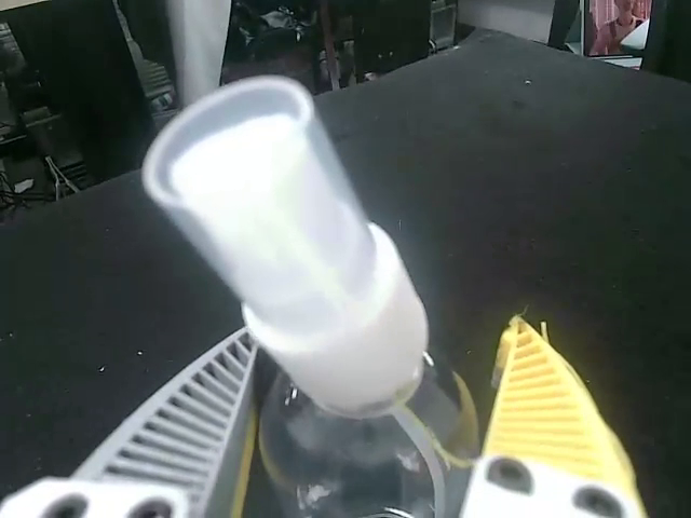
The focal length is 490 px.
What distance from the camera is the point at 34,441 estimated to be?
0.688 ft

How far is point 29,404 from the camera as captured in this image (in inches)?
8.92

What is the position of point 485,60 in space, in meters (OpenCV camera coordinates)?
(0.156, -0.197, 0.506)

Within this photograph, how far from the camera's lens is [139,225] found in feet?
1.102

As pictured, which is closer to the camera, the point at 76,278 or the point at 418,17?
the point at 76,278

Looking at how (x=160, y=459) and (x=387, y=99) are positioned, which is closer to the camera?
(x=160, y=459)

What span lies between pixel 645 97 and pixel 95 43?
1027 millimetres

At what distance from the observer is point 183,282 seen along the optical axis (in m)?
0.282

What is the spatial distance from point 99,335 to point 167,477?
0.650 feet

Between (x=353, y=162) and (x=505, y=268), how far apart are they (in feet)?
0.500

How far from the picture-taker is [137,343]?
0.813 ft

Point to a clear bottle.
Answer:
[356,442]

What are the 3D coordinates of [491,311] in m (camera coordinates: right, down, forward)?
(0.076, 0.028, 0.236)

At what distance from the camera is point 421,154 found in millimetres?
365

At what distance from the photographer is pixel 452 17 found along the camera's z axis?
1.874m

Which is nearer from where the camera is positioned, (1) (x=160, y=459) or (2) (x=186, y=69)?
(1) (x=160, y=459)

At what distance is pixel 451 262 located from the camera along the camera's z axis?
0.267 metres

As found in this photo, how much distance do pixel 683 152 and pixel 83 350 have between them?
38.3 cm
